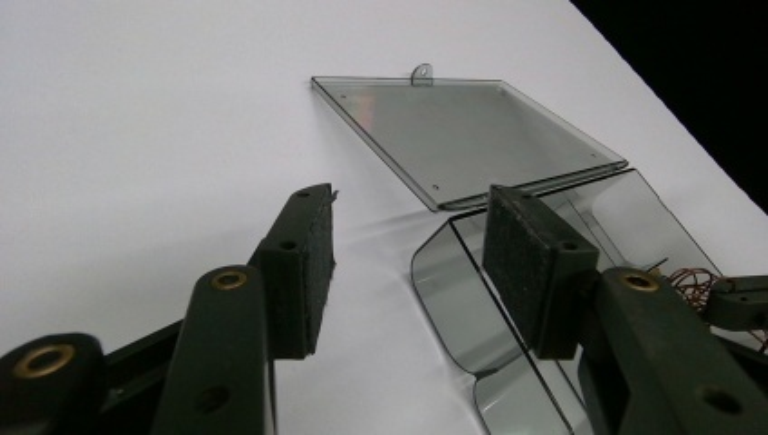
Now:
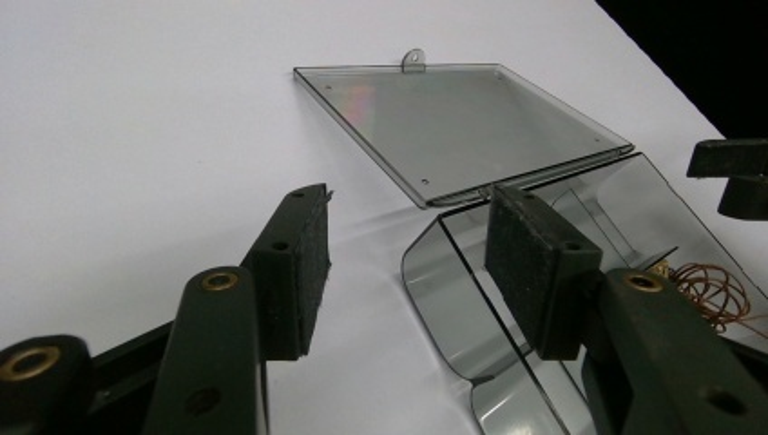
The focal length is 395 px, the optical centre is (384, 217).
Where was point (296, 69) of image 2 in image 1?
[313, 78]
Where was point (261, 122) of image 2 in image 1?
[281, 126]
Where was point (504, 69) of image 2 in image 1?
[506, 86]
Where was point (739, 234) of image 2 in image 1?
[724, 248]
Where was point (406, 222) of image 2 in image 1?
[417, 224]
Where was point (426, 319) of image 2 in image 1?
[433, 317]
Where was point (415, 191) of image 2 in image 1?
[428, 195]
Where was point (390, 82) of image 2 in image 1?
[401, 93]
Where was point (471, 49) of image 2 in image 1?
[476, 65]
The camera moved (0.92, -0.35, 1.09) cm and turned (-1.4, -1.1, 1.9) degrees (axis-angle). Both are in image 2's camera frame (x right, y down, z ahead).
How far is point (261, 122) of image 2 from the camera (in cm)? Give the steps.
In image 1: (281, 126)
Lens distortion: small
Corrected for the turn = (281, 126) rotated by (1.4, 1.1, -1.9) degrees = (285, 120)
Shift in x = 285 - 261 = 24 px
Pixels from centre = 285 - 384 = -99 px
Depth = (focal length * move right - pixels from centre * move ahead) / shift = (395 * 0.92 - (-99) * 1.09) / 24 = (363.4 - (-107.91)) / 24 = 471.31 / 24 = 19.6 cm
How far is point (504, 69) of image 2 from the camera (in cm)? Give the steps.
In image 1: (506, 86)
Lens distortion: small
Corrected for the turn = (506, 86) rotated by (1.4, 1.1, -1.9) degrees = (511, 70)
Shift in x = 511 - 504 = 7 px, too small to triangulate
Estimated depth: about 32.5 cm
